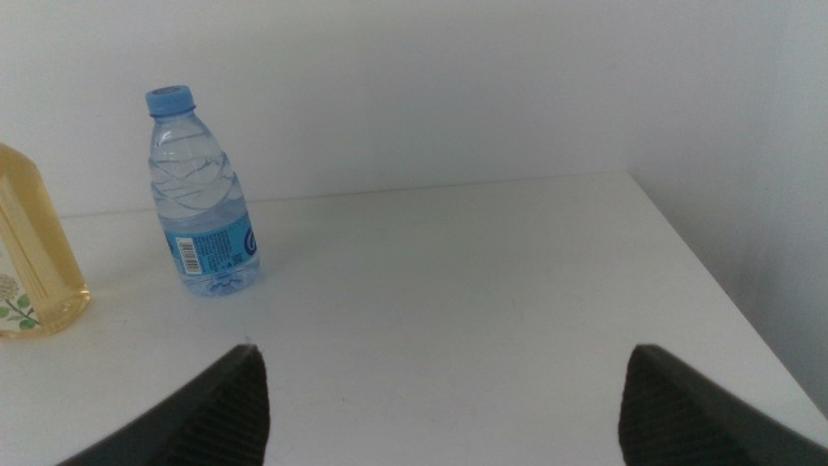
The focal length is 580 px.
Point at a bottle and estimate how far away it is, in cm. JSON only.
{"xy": [197, 188], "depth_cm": 44.2}
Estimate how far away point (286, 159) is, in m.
0.629
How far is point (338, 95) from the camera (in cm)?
59.4
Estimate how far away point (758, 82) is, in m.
0.585
